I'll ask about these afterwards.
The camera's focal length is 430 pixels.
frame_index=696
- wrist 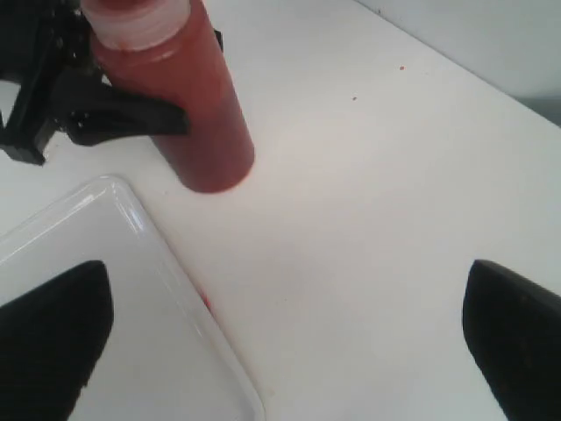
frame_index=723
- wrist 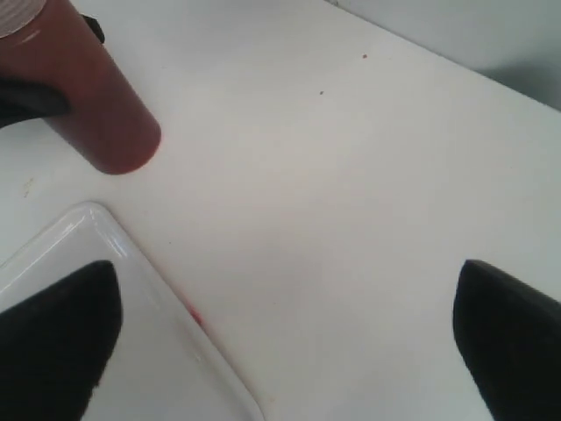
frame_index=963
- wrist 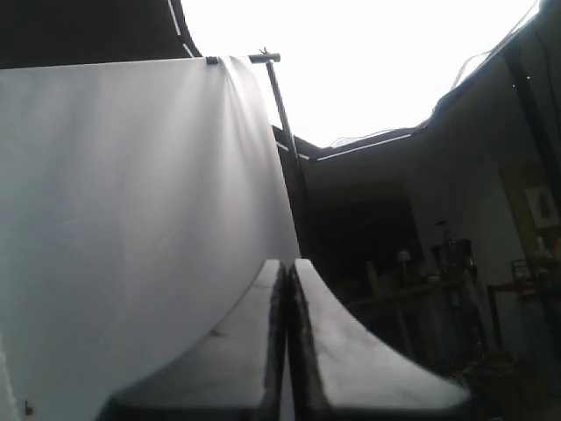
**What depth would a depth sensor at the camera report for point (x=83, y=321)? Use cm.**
67

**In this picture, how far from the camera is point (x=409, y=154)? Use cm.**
399

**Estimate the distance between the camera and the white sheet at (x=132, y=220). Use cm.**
70

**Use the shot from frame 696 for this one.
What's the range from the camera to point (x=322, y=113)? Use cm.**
38

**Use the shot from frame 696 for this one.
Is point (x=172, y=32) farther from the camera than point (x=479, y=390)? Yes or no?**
No

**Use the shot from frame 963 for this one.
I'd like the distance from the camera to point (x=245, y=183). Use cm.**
74

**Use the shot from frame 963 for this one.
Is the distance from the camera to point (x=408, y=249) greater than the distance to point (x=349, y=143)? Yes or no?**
Yes

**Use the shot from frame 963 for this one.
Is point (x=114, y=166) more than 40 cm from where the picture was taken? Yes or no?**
Yes

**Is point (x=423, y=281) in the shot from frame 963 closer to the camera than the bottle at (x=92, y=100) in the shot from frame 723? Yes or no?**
No

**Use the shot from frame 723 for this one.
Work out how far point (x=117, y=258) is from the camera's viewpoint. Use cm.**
35

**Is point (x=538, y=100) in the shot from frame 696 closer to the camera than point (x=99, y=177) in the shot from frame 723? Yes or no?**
Yes

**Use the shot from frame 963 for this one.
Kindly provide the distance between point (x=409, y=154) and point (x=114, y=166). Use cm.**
361

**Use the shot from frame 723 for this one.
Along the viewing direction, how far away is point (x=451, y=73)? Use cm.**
35

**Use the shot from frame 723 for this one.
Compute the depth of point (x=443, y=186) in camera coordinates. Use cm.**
31

